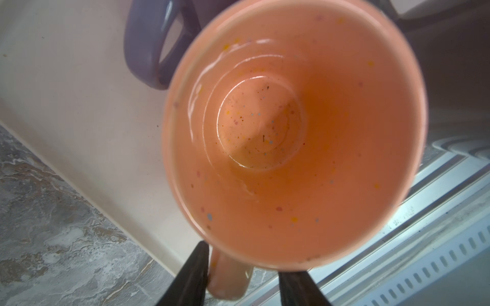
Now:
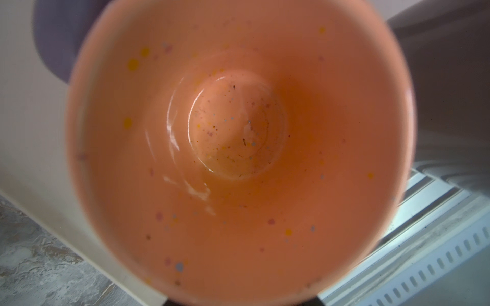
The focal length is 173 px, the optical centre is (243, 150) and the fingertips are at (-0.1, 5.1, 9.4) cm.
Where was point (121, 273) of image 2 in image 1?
[159, 250]
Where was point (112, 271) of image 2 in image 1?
[151, 248]
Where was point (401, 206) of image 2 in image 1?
[417, 195]
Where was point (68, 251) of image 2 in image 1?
[113, 232]
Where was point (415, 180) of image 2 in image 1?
[438, 164]
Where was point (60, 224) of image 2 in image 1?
[108, 206]
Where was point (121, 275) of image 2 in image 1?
[159, 251]
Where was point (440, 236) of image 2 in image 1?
[462, 222]
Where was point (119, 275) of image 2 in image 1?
[157, 251]
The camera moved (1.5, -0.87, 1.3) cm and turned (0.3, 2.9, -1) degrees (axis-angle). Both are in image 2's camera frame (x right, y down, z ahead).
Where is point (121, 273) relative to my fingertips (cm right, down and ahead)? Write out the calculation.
Same point in image 1: (159, 250)
Lens distortion: small
With the camera's turn undone = (159, 250) rotated by (-0.3, -2.9, 1) degrees = (146, 252)
Shift in x = 146 - 121 = 25 px
Pixels from centre = 146 - 243 = -97 px
Depth = (focal length * move right - pixels from centre * move ahead) / shift = (173 * 1.5 - (-97) * 1.3) / 25 = (259.5 - (-126.1)) / 25 = 385.6 / 25 = 15.4 cm
Right of the camera: about -10.9 cm
Down from the camera: about 10.3 cm
Offset = (right, down, depth) - fingertips = (-10.9, 10.3, 15.4) - (-0.1, 5.1, 9.4) = (-10.8, 5.2, 6.0) cm
Between the fingers? no
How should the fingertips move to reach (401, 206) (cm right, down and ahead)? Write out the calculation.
Same point in image 1: (417, 195)
Lens distortion: small
With the camera's turn undone = (417, 195) rotated by (-0.3, -2.9, 1) degrees = (400, 197)
Shift in y = 197 - 206 = -9 px, too small to triangulate
Depth: about 17.1 cm
Right of the camera: about 15.8 cm
Down from the camera: about 5.2 cm
Offset = (right, down, depth) - fingertips = (15.8, 5.2, 17.1) - (-0.1, 5.1, 9.4) = (15.9, 0.1, 7.7) cm
Between the fingers? no
